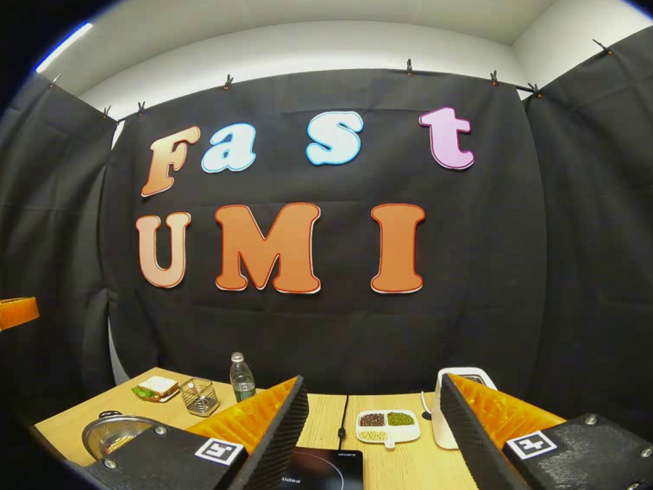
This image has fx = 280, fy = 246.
Prompt: What distance is the point at column 287, row 339 from the camera at, in cm? Answer in JSON.
Response: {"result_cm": 84.0}

Prompt: What distance is the point at column 426, row 264 from the camera at, in cm? Answer in JSON.
Response: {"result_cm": 79.0}

Prompt: What distance is the point at column 405, row 460 from the camera at, in cm? Answer in JSON.
Response: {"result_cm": 38.5}

